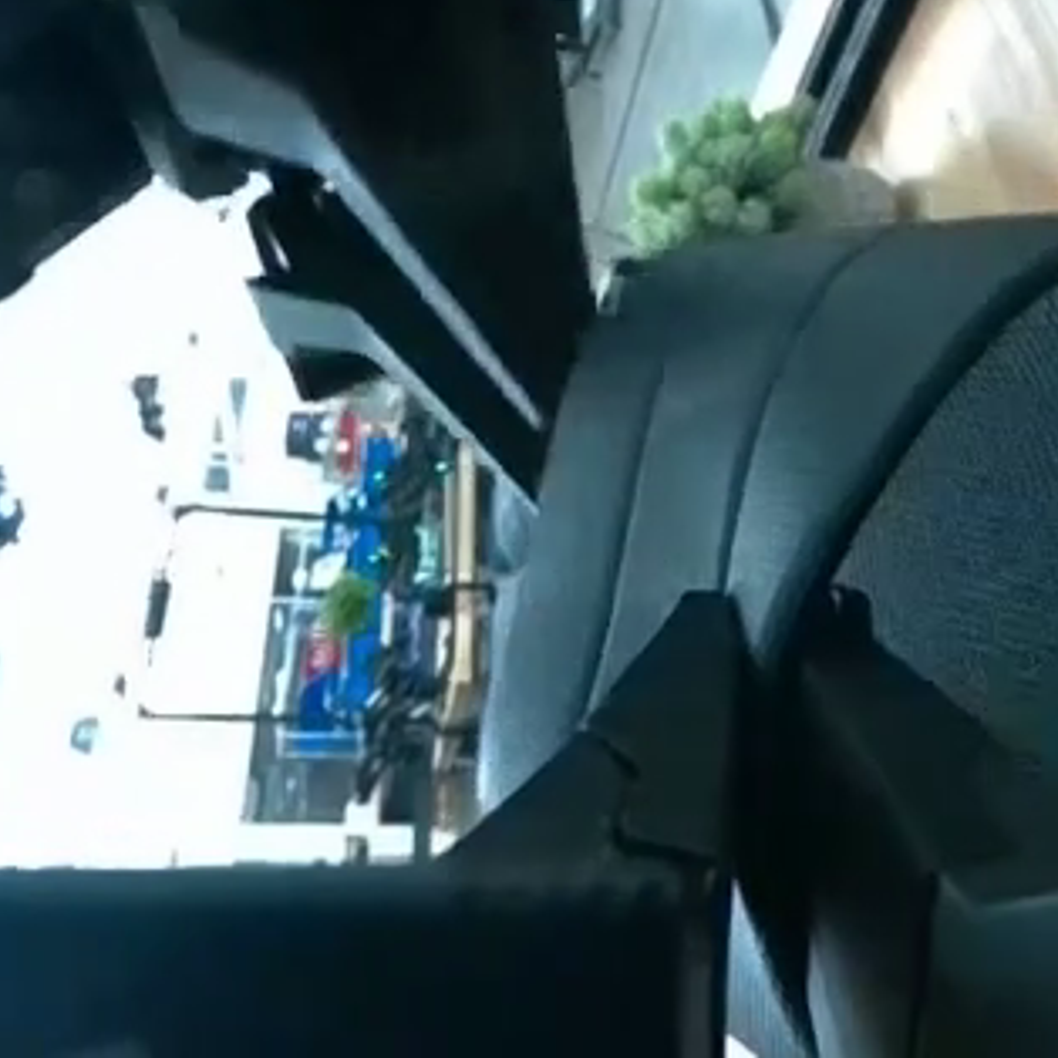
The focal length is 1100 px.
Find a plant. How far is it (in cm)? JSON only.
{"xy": [712, 193], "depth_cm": 57.8}
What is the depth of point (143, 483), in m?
4.08
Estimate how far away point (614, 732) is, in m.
0.07
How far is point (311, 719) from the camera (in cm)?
389.3
